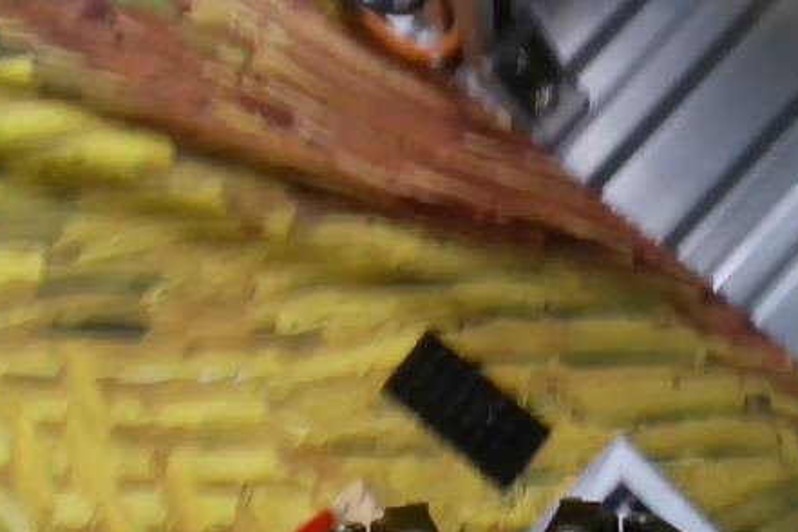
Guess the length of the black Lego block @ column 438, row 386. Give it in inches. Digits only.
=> 2.5
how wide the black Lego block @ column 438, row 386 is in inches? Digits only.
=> 1.1
